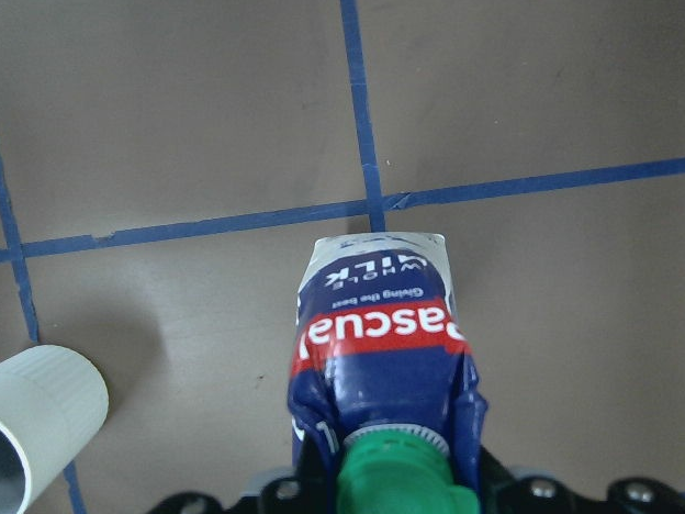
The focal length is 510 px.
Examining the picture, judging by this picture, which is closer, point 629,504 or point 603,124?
point 629,504

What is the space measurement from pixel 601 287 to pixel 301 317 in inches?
9.62

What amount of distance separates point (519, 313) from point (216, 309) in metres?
0.206

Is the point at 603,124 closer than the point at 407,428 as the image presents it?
No

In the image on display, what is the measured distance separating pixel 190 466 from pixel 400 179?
0.254 meters

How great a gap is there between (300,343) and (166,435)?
253 millimetres

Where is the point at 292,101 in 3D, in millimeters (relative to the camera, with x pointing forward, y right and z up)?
(324, -32, 98)

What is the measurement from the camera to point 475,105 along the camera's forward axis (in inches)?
12.67

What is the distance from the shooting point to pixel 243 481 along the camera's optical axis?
37.3cm

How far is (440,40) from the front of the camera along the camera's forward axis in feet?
1.035

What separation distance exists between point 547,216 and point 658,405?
15.9 cm

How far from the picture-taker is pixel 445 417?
5.74 inches

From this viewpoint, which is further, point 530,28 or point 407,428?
point 530,28

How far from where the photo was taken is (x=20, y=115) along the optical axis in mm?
330

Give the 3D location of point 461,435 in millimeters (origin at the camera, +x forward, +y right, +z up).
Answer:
(140, 33, -49)

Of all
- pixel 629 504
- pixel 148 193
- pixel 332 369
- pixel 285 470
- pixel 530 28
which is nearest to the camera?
pixel 629 504

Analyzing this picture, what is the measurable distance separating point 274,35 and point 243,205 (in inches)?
4.25

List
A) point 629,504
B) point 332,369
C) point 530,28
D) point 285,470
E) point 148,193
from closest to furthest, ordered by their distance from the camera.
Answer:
point 629,504, point 285,470, point 332,369, point 530,28, point 148,193

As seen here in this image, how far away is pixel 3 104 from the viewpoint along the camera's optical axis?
329 mm

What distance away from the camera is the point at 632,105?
12.56 inches

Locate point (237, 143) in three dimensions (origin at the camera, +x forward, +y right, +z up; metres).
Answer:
(0.330, -0.067, 0.073)

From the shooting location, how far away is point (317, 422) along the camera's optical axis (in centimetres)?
14.7

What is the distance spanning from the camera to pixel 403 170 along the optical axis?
13.00 inches
